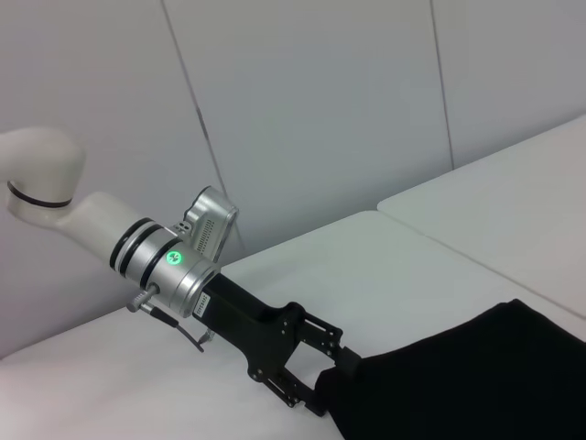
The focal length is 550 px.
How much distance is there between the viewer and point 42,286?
0.80 meters

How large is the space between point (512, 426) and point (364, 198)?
1.846 feet

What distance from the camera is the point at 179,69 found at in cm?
79.4

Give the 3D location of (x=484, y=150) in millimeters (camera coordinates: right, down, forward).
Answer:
(335, -127, 1001)

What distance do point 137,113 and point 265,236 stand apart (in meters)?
0.28

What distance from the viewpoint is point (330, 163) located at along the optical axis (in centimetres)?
91.7

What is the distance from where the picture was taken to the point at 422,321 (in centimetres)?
59.1

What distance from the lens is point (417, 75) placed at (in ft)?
2.99

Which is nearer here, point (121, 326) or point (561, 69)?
point (121, 326)

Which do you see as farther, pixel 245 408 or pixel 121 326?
pixel 121 326

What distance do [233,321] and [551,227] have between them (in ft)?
1.44

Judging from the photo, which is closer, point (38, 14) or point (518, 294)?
point (518, 294)

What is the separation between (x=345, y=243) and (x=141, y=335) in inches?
12.11

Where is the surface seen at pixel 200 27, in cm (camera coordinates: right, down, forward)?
(-13.8, -27.3, 78.4)

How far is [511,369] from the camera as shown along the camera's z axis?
1.613ft

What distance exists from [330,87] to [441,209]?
0.841 ft

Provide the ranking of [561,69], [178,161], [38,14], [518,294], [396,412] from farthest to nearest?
1. [561,69]
2. [178,161]
3. [38,14]
4. [518,294]
5. [396,412]

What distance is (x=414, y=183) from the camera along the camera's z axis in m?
0.98

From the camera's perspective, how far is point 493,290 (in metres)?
0.61

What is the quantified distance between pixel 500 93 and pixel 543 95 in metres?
0.09

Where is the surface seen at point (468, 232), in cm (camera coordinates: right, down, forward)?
(22.6, 1.4, 74.1)

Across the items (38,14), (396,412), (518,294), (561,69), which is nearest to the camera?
(396,412)

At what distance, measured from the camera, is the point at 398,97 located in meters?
0.91
